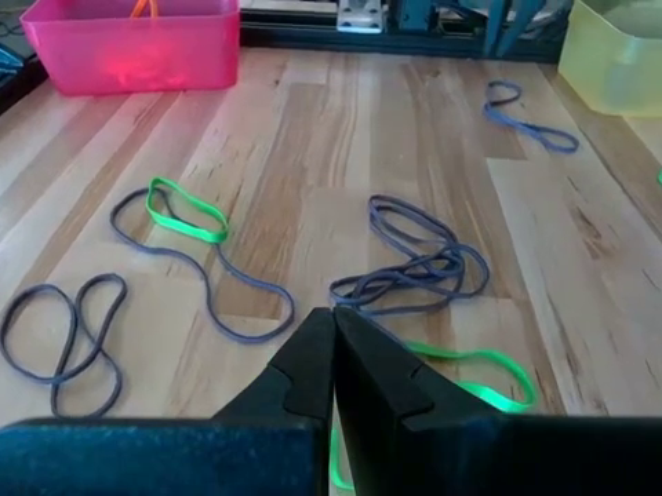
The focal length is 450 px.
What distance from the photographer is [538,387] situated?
209 millimetres

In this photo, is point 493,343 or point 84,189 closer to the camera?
point 493,343

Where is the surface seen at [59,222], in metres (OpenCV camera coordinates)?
(-0.172, -0.016, 0.270)

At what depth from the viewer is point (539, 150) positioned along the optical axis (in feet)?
1.194

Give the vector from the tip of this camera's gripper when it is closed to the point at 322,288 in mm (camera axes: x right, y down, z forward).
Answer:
(-7, 2, 134)

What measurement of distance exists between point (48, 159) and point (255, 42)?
10.78 inches

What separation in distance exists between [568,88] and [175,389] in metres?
0.450

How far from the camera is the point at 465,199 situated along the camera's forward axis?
0.311 m

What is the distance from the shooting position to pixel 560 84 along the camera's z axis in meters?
0.459

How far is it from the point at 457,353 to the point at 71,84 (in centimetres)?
39.1

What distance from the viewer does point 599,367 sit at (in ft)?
0.722

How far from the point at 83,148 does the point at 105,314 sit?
0.176m

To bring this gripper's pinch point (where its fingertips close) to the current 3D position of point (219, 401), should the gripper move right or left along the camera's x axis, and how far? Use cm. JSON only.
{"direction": "left", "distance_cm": 5.0}

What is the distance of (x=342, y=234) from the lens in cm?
27.8

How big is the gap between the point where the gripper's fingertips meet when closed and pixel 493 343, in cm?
14.2

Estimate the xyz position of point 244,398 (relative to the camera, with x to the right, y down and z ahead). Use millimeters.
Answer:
(-12, 21, 62)

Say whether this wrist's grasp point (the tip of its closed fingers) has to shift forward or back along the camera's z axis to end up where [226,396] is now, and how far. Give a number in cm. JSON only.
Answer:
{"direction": "forward", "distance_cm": 8.4}

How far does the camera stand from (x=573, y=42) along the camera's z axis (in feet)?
1.464

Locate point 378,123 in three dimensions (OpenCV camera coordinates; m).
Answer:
(0.039, -0.106, 0.385)

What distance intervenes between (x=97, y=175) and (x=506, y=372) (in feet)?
0.947

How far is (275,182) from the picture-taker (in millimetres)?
315

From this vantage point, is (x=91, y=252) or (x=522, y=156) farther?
(x=522, y=156)

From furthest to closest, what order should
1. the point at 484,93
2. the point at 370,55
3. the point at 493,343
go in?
the point at 370,55
the point at 484,93
the point at 493,343

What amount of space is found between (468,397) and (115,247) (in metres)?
0.243

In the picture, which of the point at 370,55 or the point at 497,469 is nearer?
the point at 497,469

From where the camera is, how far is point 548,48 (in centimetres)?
49.0

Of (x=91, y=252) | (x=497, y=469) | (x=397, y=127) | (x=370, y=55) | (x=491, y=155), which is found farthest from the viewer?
(x=370, y=55)
